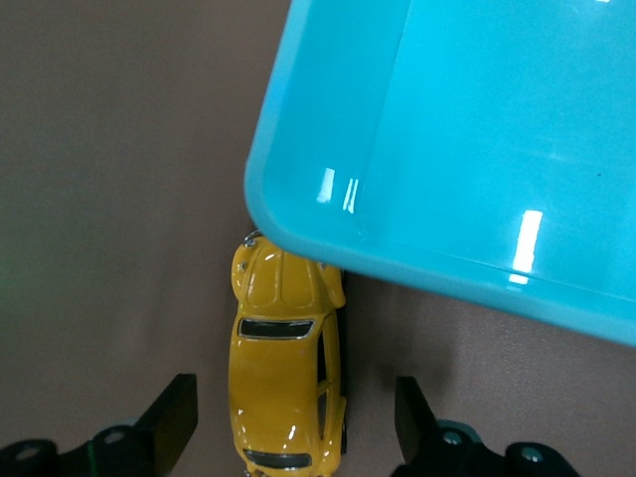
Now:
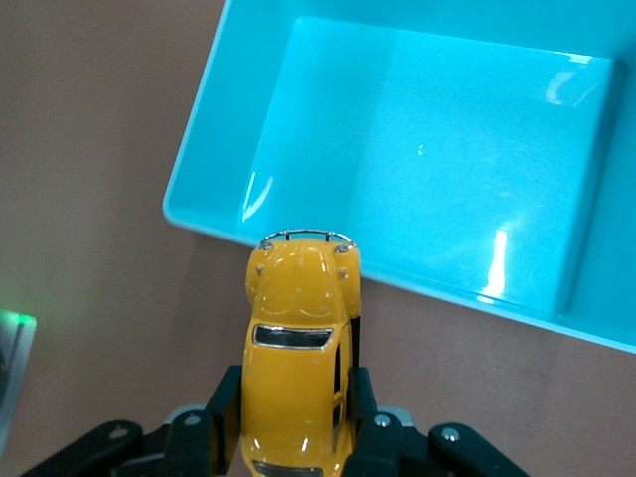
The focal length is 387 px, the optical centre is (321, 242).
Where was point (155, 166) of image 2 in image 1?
[177, 15]
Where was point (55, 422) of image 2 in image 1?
out of view
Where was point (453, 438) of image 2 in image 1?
on the gripper
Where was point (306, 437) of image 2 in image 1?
moved
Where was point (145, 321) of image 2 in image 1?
[138, 326]
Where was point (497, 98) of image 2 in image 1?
out of view
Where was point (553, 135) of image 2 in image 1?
out of view
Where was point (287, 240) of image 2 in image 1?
moved
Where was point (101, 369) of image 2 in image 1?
[48, 406]
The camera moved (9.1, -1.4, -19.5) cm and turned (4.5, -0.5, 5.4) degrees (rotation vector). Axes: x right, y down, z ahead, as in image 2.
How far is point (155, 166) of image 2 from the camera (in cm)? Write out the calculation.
Same point in image 1: (177, 15)
Lens distortion: small
With the camera's turn undone = (177, 15) rotated by (-4.5, 0.5, -5.4) degrees = (168, 68)
Shift in y = 68 − 166 = -98 px
Pixels from centre = 68 − 242 = -174 px
Depth = (focal length × move down − pixels from centre × move ahead) / shift = (387 × (-1.4) − (-174) × (-19.5)) / (-98) = (-541.8 − 3393) / (-98) = -3934.8 / (-98) = 40.2 cm
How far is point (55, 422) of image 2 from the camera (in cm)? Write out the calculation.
Same point in image 1: out of view, so can't triangulate
Estimated depth ≈ 39.8 cm
